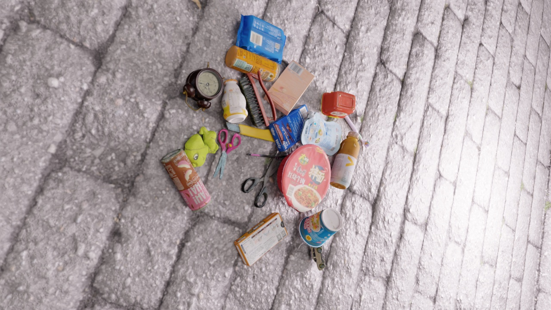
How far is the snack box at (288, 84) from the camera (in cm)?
113.8
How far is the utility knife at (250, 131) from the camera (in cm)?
108.0
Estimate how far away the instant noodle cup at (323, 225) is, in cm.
114.0
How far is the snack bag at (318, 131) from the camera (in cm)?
119.4
